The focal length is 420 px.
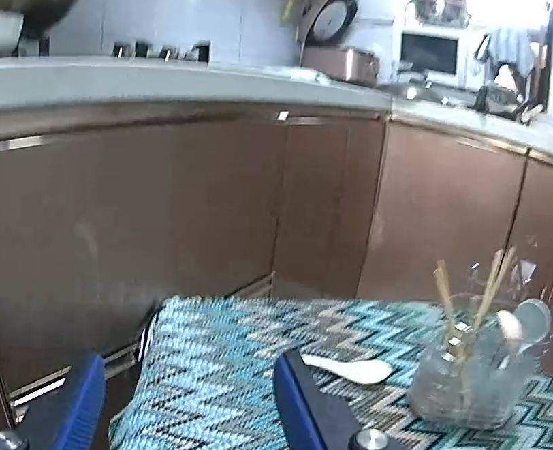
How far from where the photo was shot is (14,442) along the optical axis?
63mm

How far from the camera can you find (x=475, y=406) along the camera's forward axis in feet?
1.32

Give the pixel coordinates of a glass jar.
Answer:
(468, 384)

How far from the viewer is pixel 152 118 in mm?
481

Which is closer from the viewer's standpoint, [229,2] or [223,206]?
[223,206]

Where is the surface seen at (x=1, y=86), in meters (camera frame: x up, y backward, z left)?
(0.132, -0.303, 0.240)

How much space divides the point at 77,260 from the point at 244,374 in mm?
239

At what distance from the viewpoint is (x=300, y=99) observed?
0.75 meters

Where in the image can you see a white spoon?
(353, 371)

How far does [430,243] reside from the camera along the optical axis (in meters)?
1.24

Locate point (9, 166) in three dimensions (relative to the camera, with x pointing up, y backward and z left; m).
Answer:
(0.060, -0.337, 0.251)

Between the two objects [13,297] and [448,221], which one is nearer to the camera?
[13,297]

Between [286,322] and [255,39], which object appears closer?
[286,322]

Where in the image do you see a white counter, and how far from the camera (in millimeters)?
[60,78], 354 millimeters

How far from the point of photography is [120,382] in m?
0.55

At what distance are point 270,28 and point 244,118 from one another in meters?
1.08

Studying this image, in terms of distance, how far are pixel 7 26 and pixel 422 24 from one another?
5.370 feet

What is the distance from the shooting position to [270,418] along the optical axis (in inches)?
16.14

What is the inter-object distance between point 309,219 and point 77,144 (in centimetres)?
61.0

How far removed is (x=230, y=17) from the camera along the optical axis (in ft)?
4.38
